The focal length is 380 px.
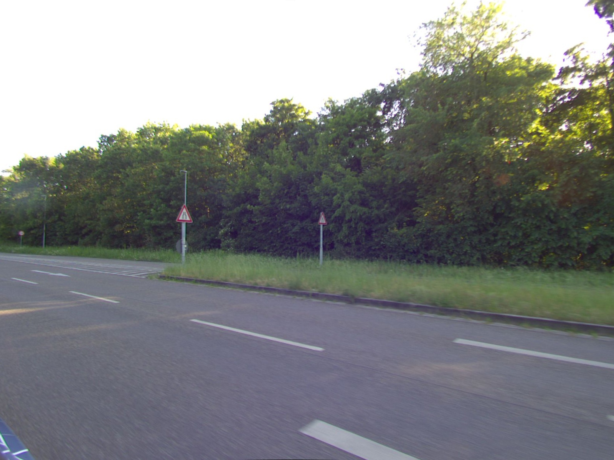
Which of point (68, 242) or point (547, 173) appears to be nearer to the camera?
point (547, 173)

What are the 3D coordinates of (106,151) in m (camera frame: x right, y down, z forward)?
(-31.76, -12.13, 59.38)

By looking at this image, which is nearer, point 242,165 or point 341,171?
point 341,171

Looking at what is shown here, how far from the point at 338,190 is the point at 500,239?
10.3 metres

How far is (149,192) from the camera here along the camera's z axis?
42943 millimetres

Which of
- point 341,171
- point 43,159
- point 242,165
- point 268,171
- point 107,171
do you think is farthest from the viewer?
point 43,159

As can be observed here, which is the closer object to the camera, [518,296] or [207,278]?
[518,296]

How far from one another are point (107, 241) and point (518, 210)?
46.2m

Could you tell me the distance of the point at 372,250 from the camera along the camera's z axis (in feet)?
84.7

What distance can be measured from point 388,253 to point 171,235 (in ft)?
79.4

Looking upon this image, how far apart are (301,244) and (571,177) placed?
1720 cm

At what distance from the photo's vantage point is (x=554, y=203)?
2011cm

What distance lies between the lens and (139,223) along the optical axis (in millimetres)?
43176

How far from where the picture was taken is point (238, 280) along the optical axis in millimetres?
12070

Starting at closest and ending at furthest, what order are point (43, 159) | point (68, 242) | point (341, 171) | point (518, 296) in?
point (518, 296)
point (341, 171)
point (68, 242)
point (43, 159)

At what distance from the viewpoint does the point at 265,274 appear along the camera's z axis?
40.8 feet

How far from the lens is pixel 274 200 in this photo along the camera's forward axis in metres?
30.5

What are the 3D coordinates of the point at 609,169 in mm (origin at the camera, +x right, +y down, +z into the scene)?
(18957, -3696, 24708)

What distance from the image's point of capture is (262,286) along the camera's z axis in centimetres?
1115

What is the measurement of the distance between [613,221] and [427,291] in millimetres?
16931

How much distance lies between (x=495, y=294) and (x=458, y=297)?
0.74 m

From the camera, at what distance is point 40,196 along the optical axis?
60.1 meters

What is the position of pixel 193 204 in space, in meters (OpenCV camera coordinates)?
(-11.71, -2.58, 38.88)
